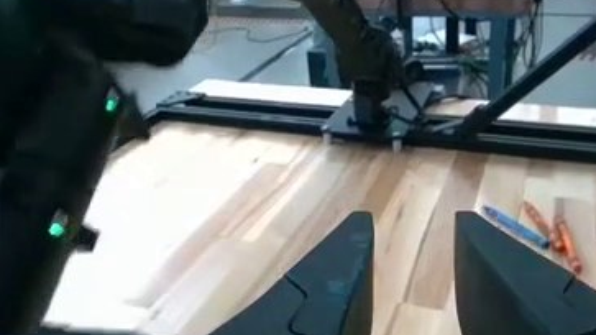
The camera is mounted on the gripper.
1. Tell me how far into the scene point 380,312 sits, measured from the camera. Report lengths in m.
0.480 m.
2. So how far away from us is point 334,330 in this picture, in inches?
2.4 in.
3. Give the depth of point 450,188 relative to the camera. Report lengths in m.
0.643 m.
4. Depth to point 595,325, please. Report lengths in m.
0.059 m.
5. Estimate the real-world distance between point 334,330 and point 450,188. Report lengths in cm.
61.1 cm.
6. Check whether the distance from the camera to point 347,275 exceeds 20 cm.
No.
